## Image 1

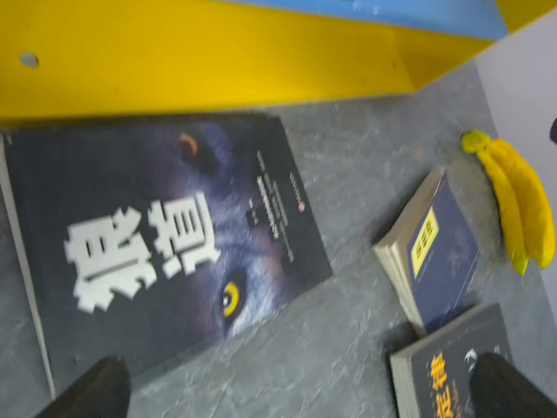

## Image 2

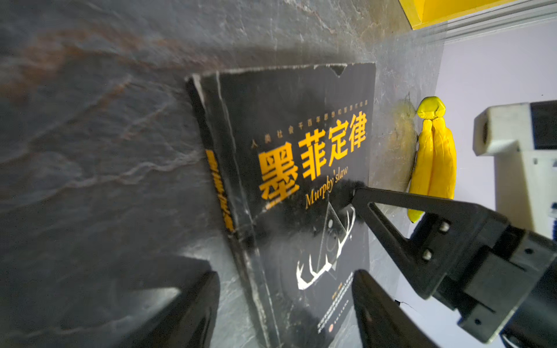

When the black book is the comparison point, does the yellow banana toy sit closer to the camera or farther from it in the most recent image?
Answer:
Farther
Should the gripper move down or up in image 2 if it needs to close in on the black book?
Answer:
Up
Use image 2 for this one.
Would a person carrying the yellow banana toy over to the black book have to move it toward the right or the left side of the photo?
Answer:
Left
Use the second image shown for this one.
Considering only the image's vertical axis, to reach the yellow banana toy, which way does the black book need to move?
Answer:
Down
